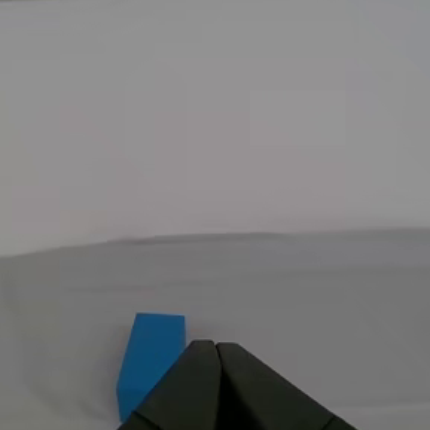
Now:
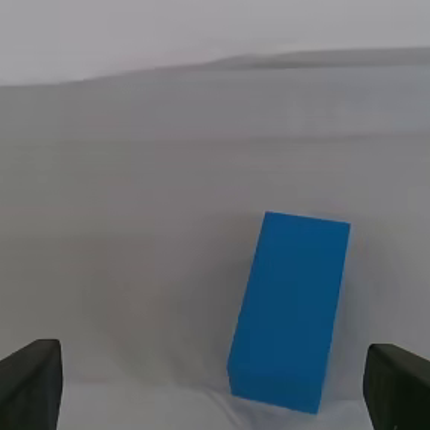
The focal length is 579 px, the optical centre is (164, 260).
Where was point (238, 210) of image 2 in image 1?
[124, 318]
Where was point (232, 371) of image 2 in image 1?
[119, 390]
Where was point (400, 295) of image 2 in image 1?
hidden
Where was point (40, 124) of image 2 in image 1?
out of view
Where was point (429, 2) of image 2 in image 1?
[228, 198]
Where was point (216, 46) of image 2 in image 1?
[108, 224]
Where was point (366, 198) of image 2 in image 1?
[203, 308]
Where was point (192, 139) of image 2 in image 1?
[94, 280]
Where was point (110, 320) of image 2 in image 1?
[41, 384]
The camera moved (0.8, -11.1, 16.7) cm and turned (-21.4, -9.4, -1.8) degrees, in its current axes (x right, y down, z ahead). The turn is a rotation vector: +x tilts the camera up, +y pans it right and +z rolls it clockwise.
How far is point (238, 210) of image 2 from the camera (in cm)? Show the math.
In image 1: (124, 318)
Lens distortion: small
Without the rotation = (124, 318) rotated by (21.4, 9.4, 1.8) degrees = (222, 97)
Parallax in y = 97 - 210 = -113 px
Pixels from centre = 97 - 260 = -163 px
Depth = (focal length · move down - pixels from centre · move ahead) / parallax = (579 · (-11.1) - (-163) · 16.7) / (-113) = (-6426.9 - (-2722.1)) / (-113) = -3704.8 / (-113) = 32.8 cm
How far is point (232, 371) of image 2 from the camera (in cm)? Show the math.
In image 1: (119, 390)
Lens distortion: small
Without the rotation = (119, 390) rotated by (21.4, 9.4, 1.8) degrees = (215, 171)
Parallax in y = 171 - 371 = -200 px
Pixels from centre = 171 - 260 = -89 px
Depth = (focal length · move down - pixels from centre · move ahead) / parallax = (579 · (-11.1) - (-89) · 16.7) / (-200) = (-6426.9 - (-1486.3)) / (-200) = -4940.6 / (-200) = 24.7 cm
